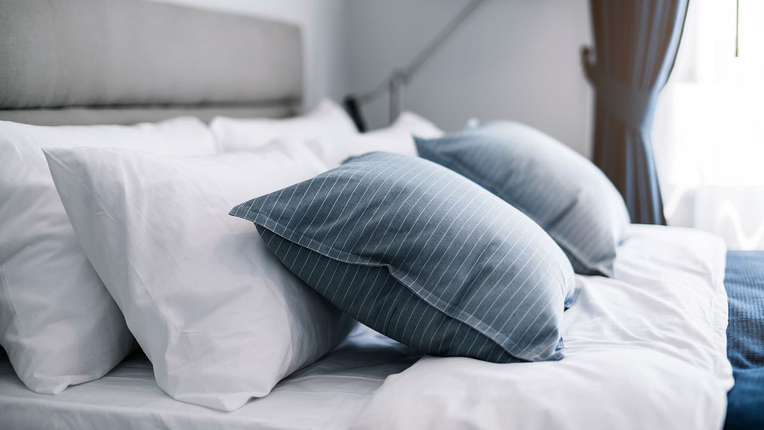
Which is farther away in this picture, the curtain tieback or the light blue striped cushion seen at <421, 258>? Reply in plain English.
The curtain tieback, I'd say.
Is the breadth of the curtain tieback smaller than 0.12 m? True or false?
true
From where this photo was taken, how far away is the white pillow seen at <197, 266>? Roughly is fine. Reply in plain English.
1.4 m.
